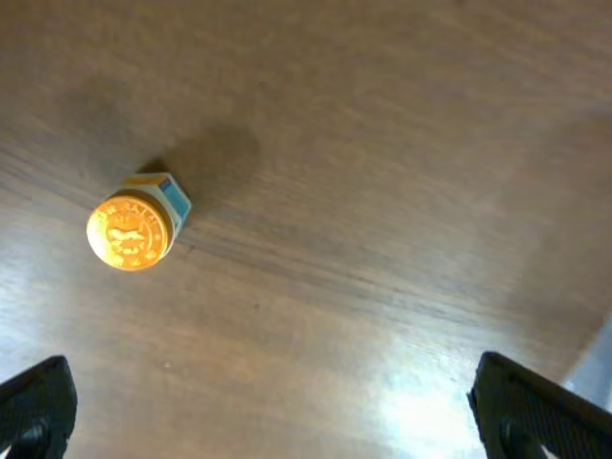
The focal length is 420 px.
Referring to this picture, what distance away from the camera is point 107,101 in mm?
220

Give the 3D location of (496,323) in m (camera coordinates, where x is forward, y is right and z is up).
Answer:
(0.283, 0.126, -0.062)

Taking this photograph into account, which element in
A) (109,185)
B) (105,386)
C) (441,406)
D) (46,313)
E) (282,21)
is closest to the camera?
(282,21)

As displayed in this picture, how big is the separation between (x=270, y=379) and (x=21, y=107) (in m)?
0.230

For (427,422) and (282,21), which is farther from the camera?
(427,422)

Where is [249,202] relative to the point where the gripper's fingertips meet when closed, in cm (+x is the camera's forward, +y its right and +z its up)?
(15.0, -2.7, 5.0)

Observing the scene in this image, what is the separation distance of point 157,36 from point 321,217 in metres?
0.134

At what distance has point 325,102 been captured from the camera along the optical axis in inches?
8.99

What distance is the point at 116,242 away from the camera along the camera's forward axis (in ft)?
0.633

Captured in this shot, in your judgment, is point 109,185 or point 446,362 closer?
point 109,185

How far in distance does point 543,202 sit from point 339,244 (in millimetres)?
124

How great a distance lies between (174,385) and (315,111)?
211 millimetres

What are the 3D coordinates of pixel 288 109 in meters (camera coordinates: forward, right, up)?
(0.228, -0.010, 0.066)

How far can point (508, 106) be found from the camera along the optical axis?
235 millimetres

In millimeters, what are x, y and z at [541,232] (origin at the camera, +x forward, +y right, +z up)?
(263, 144, -2)

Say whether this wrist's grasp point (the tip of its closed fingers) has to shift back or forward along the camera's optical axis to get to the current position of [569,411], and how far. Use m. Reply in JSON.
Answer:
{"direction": "back", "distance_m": 0.025}

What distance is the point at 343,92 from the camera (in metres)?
0.227

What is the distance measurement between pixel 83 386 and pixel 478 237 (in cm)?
28.7

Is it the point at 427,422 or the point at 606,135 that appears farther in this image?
the point at 427,422

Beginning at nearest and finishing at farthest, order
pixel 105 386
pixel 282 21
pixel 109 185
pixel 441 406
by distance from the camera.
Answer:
pixel 282 21, pixel 109 185, pixel 105 386, pixel 441 406

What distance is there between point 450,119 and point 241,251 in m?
0.143

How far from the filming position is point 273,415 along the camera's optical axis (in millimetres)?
301

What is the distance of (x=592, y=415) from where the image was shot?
6.8 centimetres

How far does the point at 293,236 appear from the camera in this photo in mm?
254

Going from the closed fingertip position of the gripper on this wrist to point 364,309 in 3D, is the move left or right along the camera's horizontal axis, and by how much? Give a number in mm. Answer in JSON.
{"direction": "right", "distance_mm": 45}

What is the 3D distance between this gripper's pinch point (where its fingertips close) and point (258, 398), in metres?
0.220

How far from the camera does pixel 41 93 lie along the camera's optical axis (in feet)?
0.711
